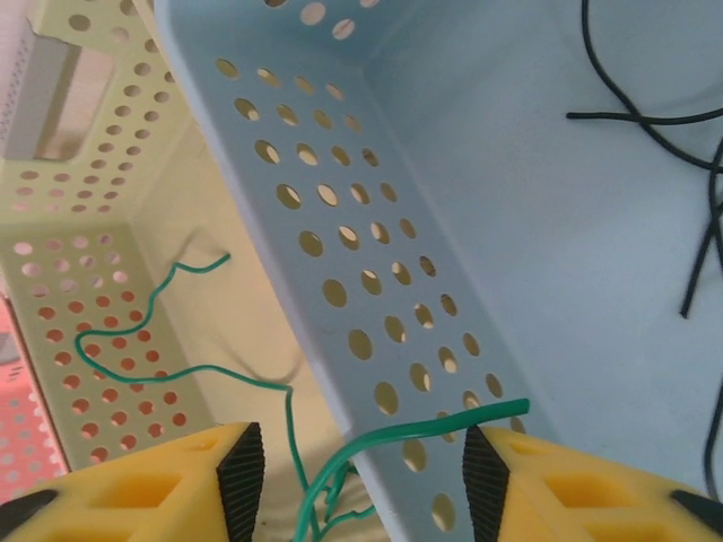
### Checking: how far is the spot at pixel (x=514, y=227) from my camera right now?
Estimated at 0.149 meters.

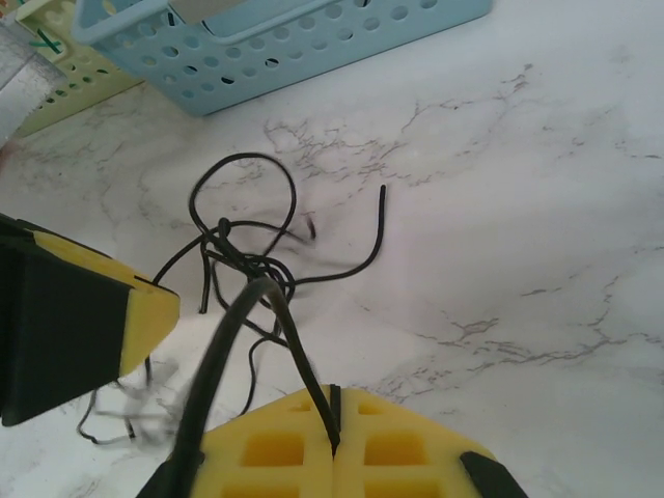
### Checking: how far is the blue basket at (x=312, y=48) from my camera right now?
Estimated at 0.221 meters.

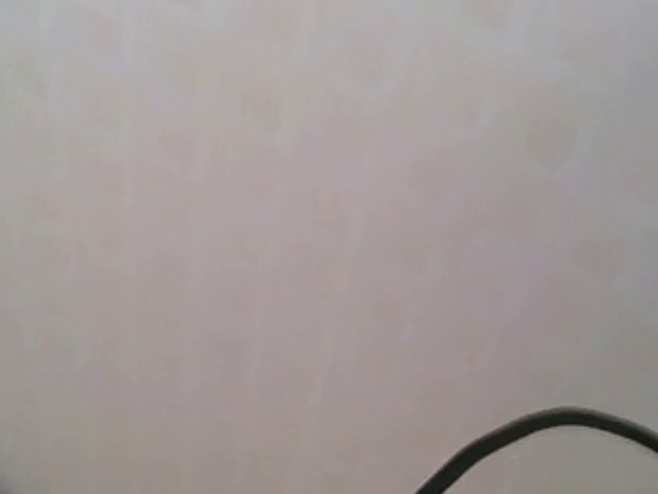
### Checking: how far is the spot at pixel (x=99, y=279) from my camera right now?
Estimated at 0.560 meters.

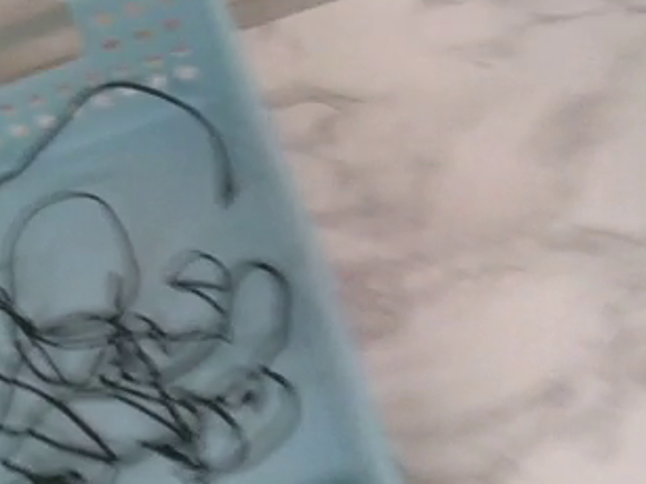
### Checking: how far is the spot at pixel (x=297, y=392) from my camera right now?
Estimated at 0.339 meters.

